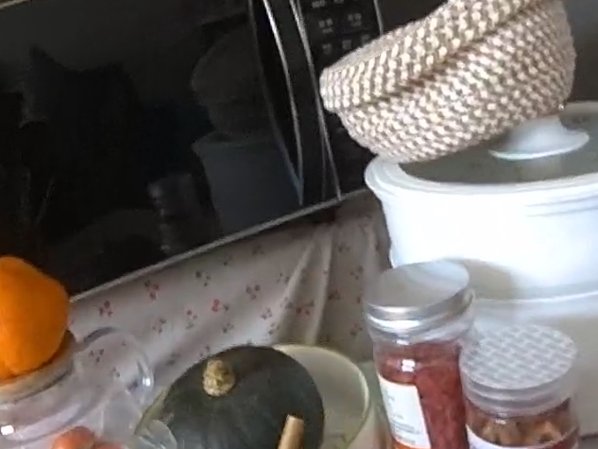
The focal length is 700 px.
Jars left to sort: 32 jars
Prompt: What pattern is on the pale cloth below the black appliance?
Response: It has small red floral sprigs scattered over it.

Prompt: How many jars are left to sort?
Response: There are 32 jars left to sort.

Prompt: What's the distance to the white lidded pot seen at [547, 250] from the camera position? Roughly is fine.
Response: The white lidded pot seen at [547, 250] sits 38 centimetres from the camera.

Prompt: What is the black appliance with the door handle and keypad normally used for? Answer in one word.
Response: Heating

Prompt: Actual length of the woven basket seen at [452, 76], please. Roughly is fine.
Response: The object referred to as the woven basket seen at [452, 76] is roughly 16 centimetres long.

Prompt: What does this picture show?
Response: It shows a tilted view of a kitchen scene with a microwave, a woven basket on a white lidded pot, two jars, a dark green squash and an orange fruit.

